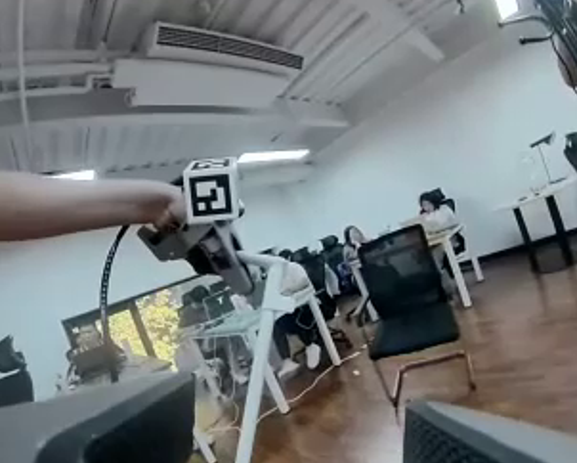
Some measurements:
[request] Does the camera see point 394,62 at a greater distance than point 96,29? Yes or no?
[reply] yes
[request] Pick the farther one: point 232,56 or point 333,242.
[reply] point 333,242
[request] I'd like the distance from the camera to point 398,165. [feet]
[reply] roughly 12.9 feet
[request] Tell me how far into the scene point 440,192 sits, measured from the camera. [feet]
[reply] roughly 11.0 feet
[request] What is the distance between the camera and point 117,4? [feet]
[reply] roughly 4.6 feet
